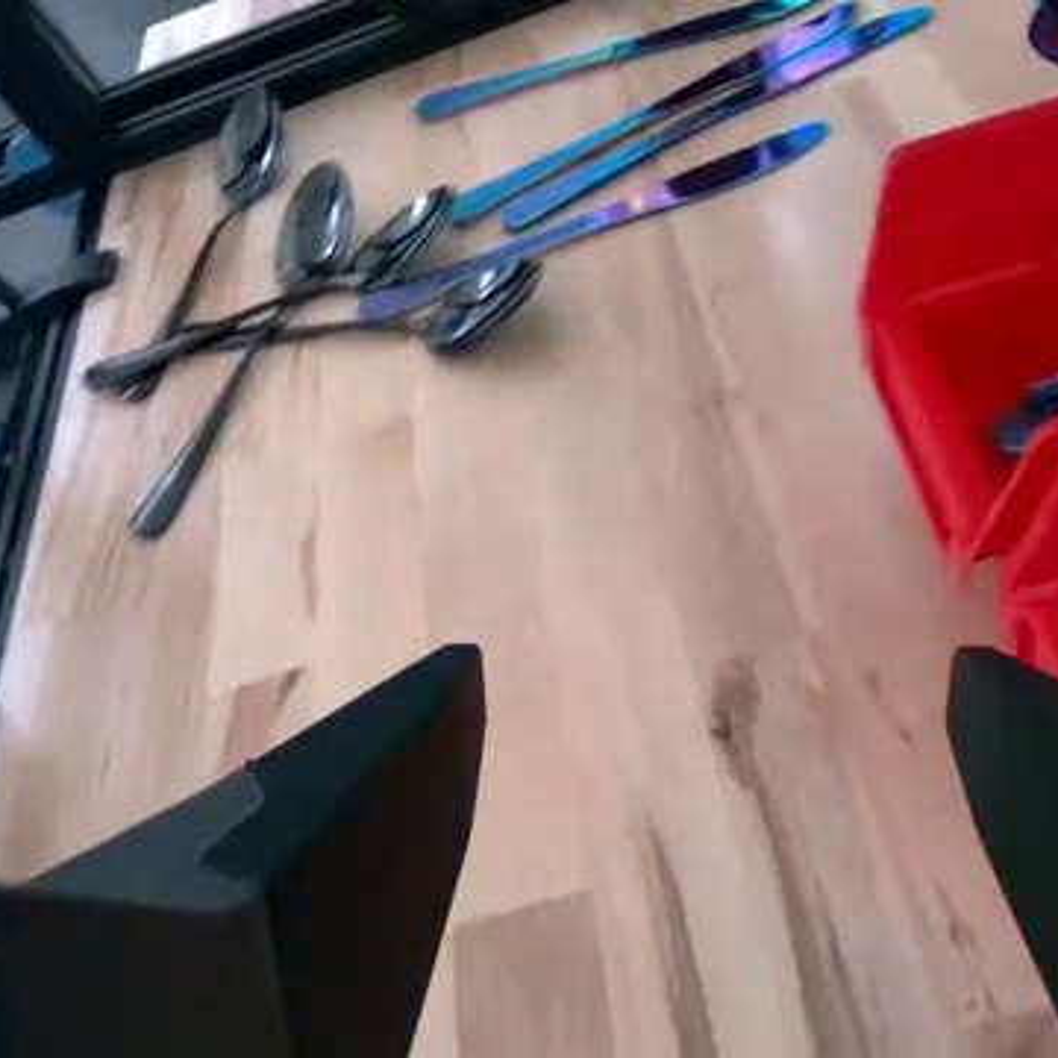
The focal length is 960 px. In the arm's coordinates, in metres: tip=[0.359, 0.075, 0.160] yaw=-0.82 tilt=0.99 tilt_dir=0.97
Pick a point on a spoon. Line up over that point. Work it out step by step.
Spoon: at (318, 221)
Going straight down, the gripper lands at: (881, 954)
Offset right in the image ≈ -0.216 m
Offset up in the image ≈ 0.326 m
Image right, in the arm's axes = (cos(yaw), sin(yaw)) = (cos(-0.82), sin(-0.82)) = (0.682, -0.731)
Image up, in the arm's axes = (-sin(yaw), cos(yaw)) = (0.731, 0.682)
Move = offset right × image right + offset up × image up = -0.216 × (0.682, -0.731) + 0.326 × (0.731, 0.682) = (0.091, 0.380) m
New position = tip + move = (0.359, 0.075) + (0.091, 0.380) = (0.450, 0.455) m
Distance to move = √(0.091² + 0.380²) = 0.391 m
Lined up to begin with (within 0.02 m)? 0.391 ≥ 0.02, so no
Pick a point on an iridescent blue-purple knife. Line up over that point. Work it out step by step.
Iridescent blue-purple knife: at (774, 151)
Going straight down, the gripper lands at: (881, 954)
Offset right in the image ≈ -0.003 m
Offset up in the image ≈ 0.325 m
Image right, in the arm's axes = (cos(yaw), sin(yaw)) = (cos(-0.82), sin(-0.82)) = (0.682, -0.731)
Image up, in the arm's axes = (-sin(yaw), cos(yaw)) = (0.731, 0.682)
Move = offset right × image right + offset up × image up = -0.003 × (0.682, -0.731) + 0.325 × (0.731, 0.682) = (0.236, 0.224) m
New position = tip + move = (0.359, 0.075) + (0.236, 0.224) = (0.595, 0.299) m
Distance to move = √(0.236² + 0.224²) = 0.325 m
Lined up to begin with (within 0.02 m)? 0.325 ≥ 0.02, so no
